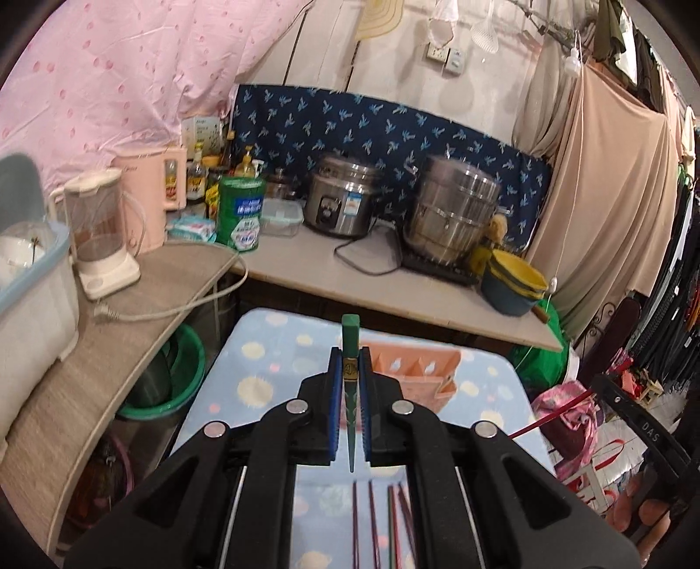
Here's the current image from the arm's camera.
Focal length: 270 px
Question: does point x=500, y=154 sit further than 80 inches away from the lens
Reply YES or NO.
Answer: NO

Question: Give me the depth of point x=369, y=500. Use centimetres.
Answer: 28.4 centimetres

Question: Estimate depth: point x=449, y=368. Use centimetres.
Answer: 39.1 centimetres

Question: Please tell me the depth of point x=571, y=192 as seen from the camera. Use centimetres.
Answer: 80.5 centimetres

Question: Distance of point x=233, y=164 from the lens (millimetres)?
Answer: 913 millimetres

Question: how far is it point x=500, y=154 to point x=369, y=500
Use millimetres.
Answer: 1241 millimetres

